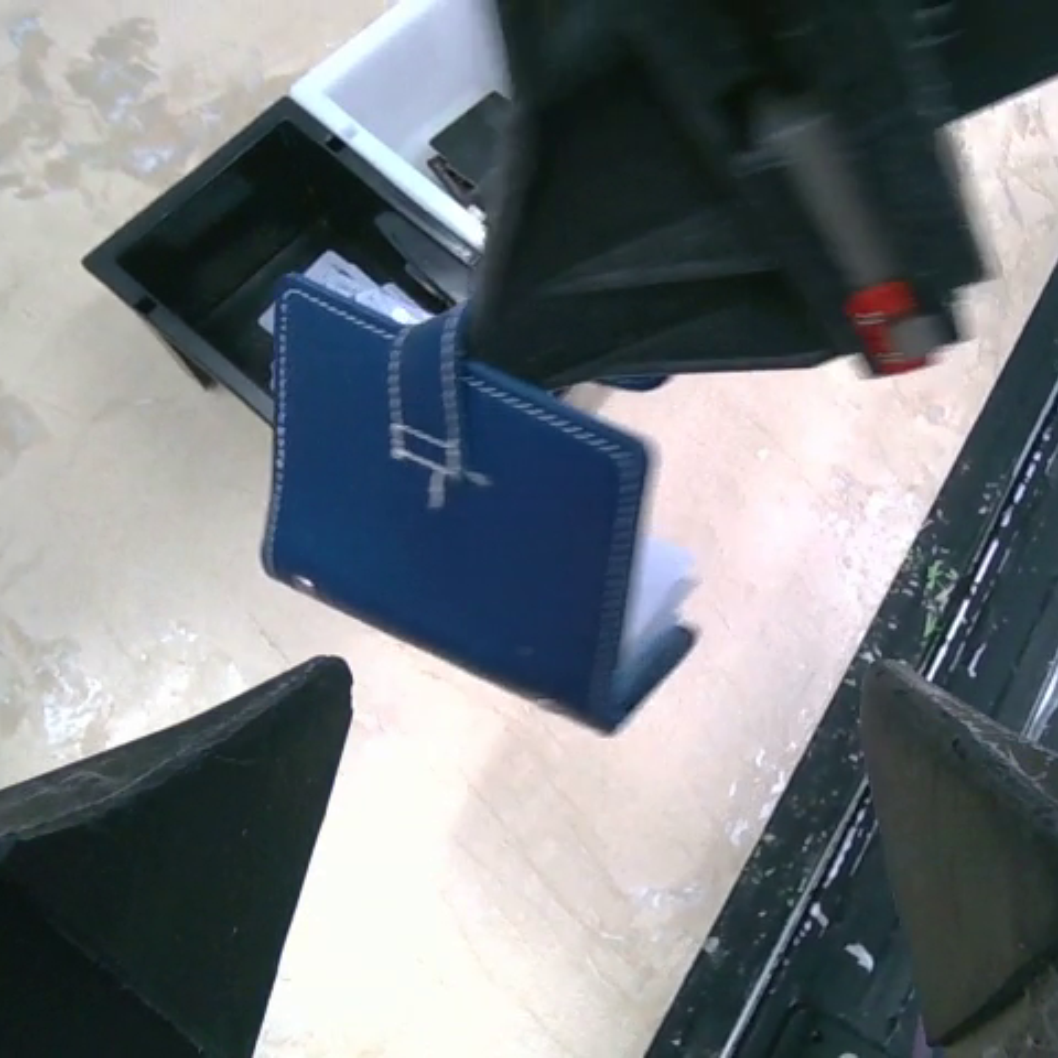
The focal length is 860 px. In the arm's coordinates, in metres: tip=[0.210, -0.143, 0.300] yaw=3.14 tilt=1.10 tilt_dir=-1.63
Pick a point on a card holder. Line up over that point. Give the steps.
Card holder: pixel (455, 508)
Spot straight below the gripper: (593, 700)
Error right in the picture ≈ -0.030 m
Error up in the picture ≈ 0.038 m
Picture right, in the arm's axes = (cos(yaw), sin(yaw)) = (cos(3.14), sin(3.14)) = (-1.000, 0.002)
Picture up, in the arm's axes = (-sin(yaw), cos(yaw)) = (-0.002, -1.000)
Move = error right × picture right + error up × picture up = -0.030 × (-1.000, 0.002) + 0.038 × (-0.002, -1.000) = (0.030, -0.038) m
Goal = tip + move = (0.210, -0.143) + (0.030, -0.038) = (0.240, -0.181) m
Distance to move = √(0.030² + (-0.038)²) = 0.048 m
Lined up before the move (within 0.02 m)? 0.048 ≥ 0.02, so no
